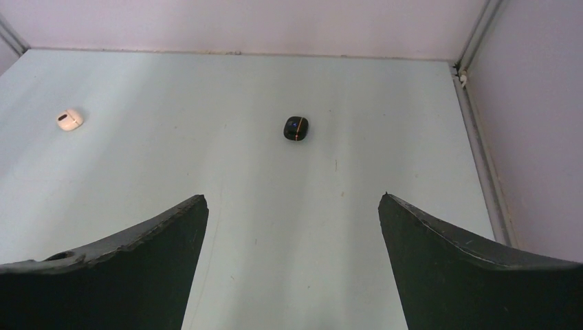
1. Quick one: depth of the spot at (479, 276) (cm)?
around 7.0 centimetres
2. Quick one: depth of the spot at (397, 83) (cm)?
around 64.7 centimetres
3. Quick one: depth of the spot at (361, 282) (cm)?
around 41.7 centimetres
